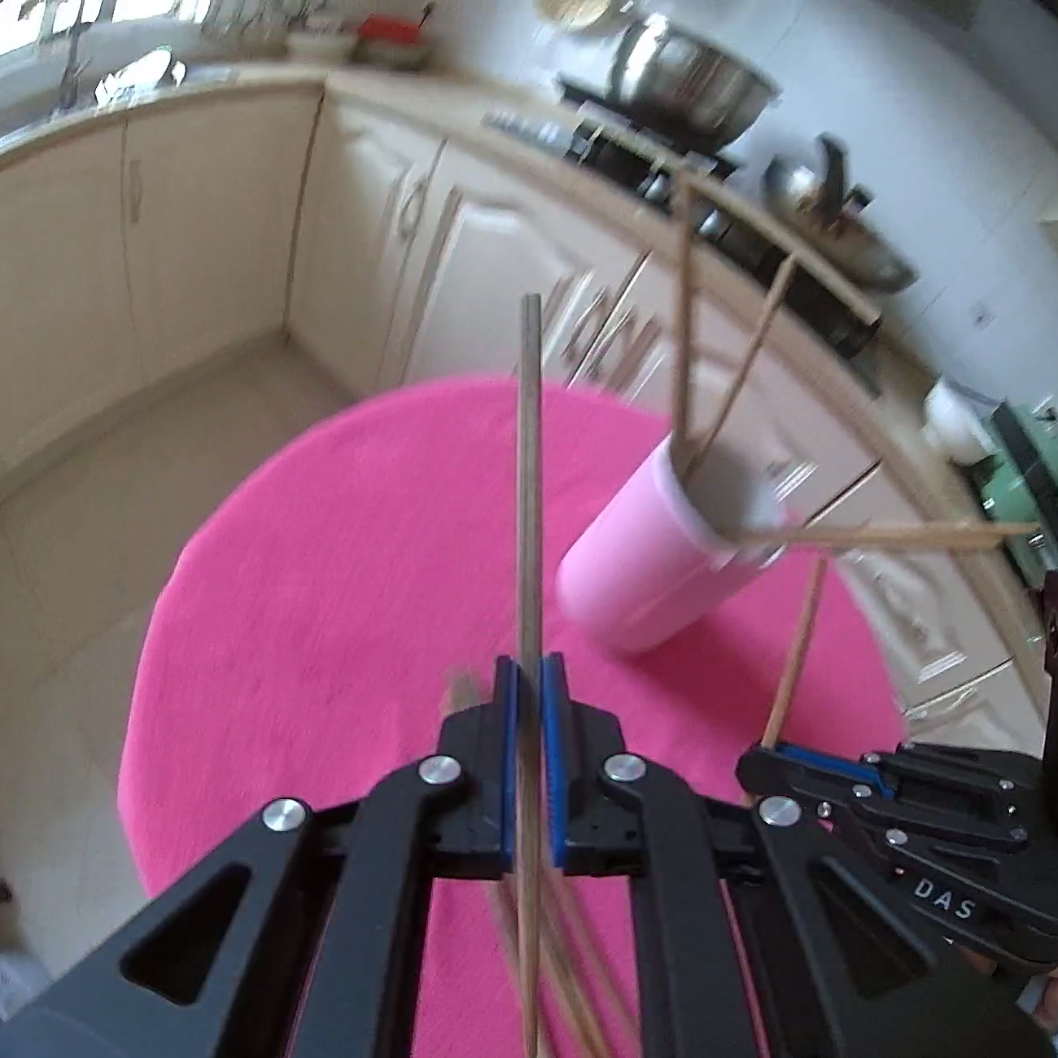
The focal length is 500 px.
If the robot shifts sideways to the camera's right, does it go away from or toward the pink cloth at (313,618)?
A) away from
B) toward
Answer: A)
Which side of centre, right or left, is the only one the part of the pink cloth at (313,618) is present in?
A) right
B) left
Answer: B)
